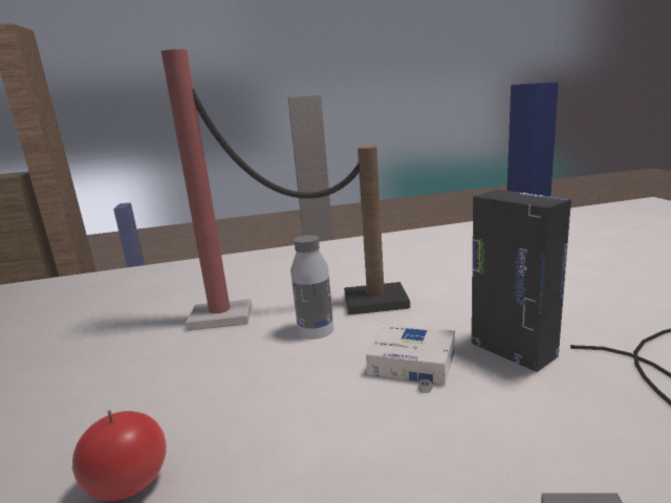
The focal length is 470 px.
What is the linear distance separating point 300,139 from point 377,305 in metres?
1.473

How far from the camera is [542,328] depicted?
18.44 inches

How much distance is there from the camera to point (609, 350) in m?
0.504

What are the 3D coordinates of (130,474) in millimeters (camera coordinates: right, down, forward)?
(-150, 164, 357)

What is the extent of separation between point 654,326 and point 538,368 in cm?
18.7

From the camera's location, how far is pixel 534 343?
0.476m

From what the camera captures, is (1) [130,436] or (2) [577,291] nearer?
(1) [130,436]

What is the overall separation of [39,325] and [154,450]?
1.446 feet

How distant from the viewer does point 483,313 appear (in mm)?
521

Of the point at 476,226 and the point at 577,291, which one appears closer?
the point at 476,226

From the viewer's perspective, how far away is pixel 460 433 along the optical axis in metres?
0.410

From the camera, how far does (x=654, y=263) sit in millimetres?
726

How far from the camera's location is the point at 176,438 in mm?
441

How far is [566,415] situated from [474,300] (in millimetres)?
154

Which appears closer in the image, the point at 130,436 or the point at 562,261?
the point at 130,436

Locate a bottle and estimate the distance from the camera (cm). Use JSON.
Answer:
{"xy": [311, 289], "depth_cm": 57.2}

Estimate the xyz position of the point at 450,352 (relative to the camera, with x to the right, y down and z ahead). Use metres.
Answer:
(0.124, 0.109, 0.502)

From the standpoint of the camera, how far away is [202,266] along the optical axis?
63.5 centimetres

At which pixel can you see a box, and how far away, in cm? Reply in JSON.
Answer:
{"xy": [519, 275], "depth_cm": 47.0}
